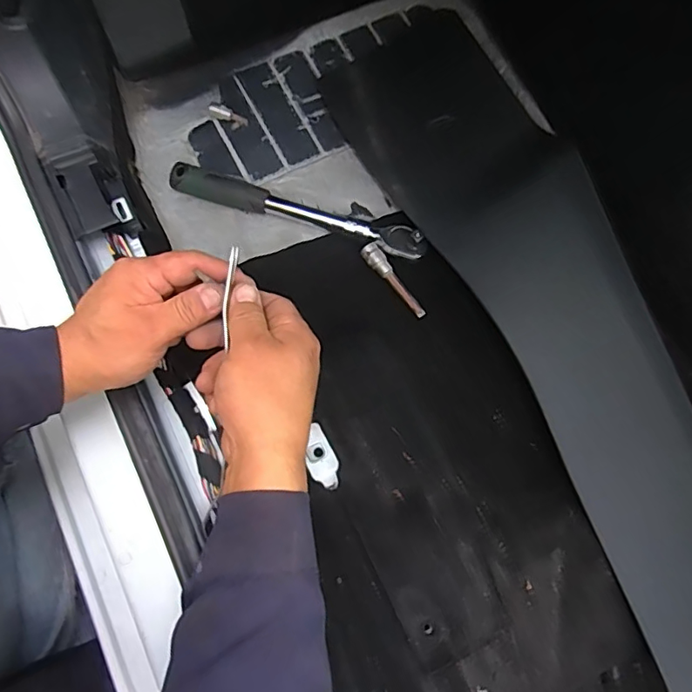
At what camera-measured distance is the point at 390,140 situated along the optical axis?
653 mm

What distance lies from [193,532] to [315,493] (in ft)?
0.37

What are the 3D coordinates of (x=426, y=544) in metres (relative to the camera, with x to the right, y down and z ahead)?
(0.070, 0.172, 0.461)

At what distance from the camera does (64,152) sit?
0.50m

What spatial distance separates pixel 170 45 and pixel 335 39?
8.47 inches

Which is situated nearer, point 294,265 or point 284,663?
point 284,663

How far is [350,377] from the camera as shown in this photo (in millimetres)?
531

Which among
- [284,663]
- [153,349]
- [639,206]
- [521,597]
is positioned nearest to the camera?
[284,663]

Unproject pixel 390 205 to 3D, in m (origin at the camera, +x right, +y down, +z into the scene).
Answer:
(0.054, -0.171, 0.644)

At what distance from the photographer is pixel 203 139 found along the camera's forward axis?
2.164 feet

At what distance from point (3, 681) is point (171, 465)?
230 millimetres

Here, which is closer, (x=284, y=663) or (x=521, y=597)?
(x=284, y=663)

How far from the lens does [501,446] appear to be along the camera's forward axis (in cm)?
54.2

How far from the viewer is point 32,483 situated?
50.1 centimetres

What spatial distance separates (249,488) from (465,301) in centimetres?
35.2

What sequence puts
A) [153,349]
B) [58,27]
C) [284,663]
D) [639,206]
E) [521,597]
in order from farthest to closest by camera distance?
[639,206] > [58,27] > [521,597] > [153,349] > [284,663]

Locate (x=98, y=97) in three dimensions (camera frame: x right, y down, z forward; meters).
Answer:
(-0.259, -0.260, 0.556)

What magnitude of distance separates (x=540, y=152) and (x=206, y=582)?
556mm

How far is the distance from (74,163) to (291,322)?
0.29m

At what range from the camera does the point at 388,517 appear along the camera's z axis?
0.47 meters

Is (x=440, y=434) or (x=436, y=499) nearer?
(x=436, y=499)

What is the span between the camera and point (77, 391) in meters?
0.38

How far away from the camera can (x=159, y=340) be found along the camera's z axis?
0.37m
